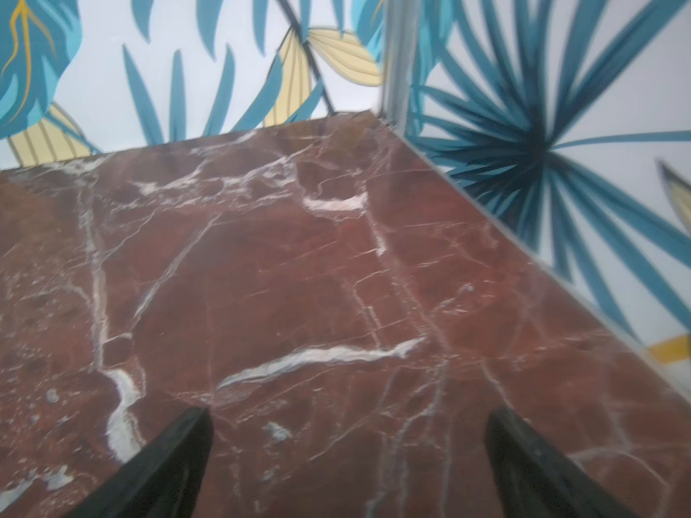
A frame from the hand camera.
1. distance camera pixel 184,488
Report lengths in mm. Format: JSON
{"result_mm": 83}
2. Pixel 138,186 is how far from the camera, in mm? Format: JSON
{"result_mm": 308}
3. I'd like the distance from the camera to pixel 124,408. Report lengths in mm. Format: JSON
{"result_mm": 167}
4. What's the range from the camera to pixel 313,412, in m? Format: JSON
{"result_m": 0.167}
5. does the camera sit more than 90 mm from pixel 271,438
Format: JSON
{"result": true}
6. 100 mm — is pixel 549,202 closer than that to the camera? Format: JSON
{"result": false}
